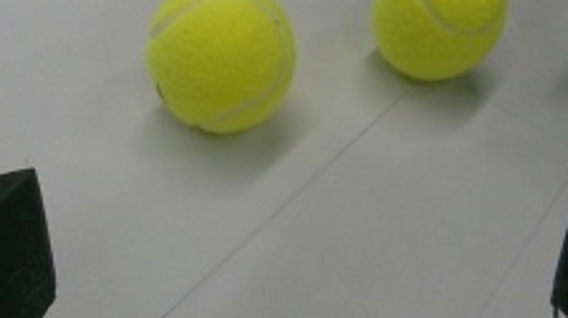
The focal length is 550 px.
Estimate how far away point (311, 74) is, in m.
0.298
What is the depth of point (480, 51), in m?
0.270
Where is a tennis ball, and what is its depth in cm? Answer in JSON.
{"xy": [220, 44], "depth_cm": 21.7}
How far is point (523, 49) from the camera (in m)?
0.330
